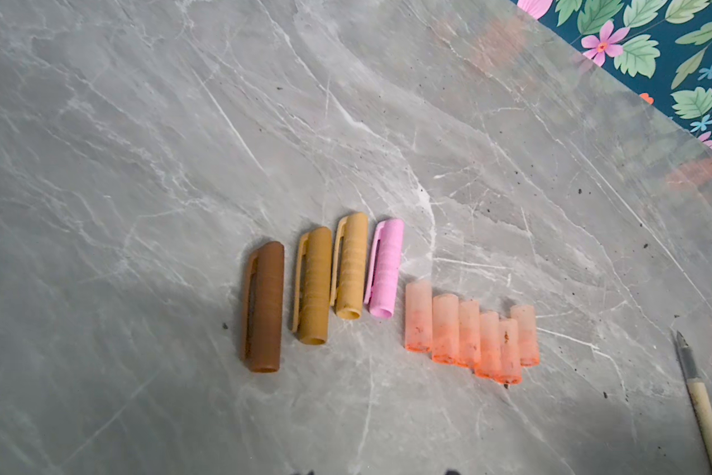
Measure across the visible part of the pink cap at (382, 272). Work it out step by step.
True span ≈ 5.6 cm
Edges: (378, 317), (389, 219)
Span in the image = √((389 − 378)² + (317 − 219)²) = 99 px
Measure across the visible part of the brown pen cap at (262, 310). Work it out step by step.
True span ≈ 5.6 cm
Edges: (259, 372), (266, 244)
Span in the image = √((266 − 259)² + (372 − 244)²) = 128 px
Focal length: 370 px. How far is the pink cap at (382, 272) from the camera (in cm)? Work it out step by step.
Depth = focal length × true span ÷ span in the image = 370 × 5.6 ÷ 99 = 20.9 cm
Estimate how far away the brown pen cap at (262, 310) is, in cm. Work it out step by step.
Depth = focal length × true span ÷ span in the image = 370 × 5.6 ÷ 128 = 16.2 cm
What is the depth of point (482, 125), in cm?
32.2
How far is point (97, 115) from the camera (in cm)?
17.3
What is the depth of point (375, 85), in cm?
27.3
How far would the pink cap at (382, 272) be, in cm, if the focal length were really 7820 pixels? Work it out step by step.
Depth = focal length × true span ÷ span in the image = 7820 × 5.6 ÷ 99 = 442.3 cm
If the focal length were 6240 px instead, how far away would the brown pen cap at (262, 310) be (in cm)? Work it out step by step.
Depth = focal length × true span ÷ span in the image = 6240 × 5.6 ÷ 128 = 273.0 cm
